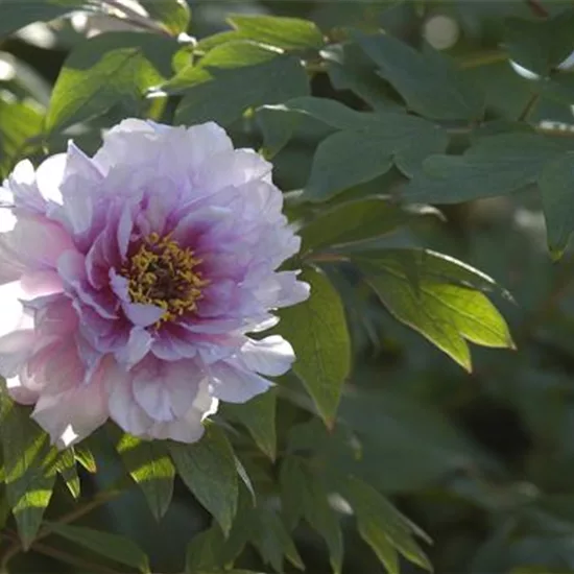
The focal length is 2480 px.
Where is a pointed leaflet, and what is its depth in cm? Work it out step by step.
Pixel: (436, 300)
Opposite edges: (363, 252), (511, 345)
Size in the image = sqrt((511 - 363)**2 + (345 - 252)**2) = 175 px
Physical size ~ 9.0 cm
Distance from the camera = focal length * physical size / size in the image = 2480 * 9.0 / 175 = 127.5 cm
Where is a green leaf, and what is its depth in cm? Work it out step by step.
Pixel: (318, 342)
Opposite edges: (310, 269), (329, 424)
Size in the image = sqrt((329 - 310)**2 + (424 - 269)**2) = 156 px
Physical size ~ 7.8 cm
Distance from the camera = focal length * physical size / size in the image = 2480 * 7.8 / 156 = 124.0 cm
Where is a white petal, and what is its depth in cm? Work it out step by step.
Pixel: (72, 413)
Opposite edges: (41, 426), (105, 400)
Size in the image = sqrt((105 - 41)**2 + (426 - 400)**2) = 69 px
Physical size ~ 3.1 cm
Distance from the camera = focal length * physical size / size in the image = 2480 * 3.1 / 69 = 111.4 cm
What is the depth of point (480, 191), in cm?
118.9
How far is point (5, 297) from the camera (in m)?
1.107
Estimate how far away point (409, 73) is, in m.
1.318
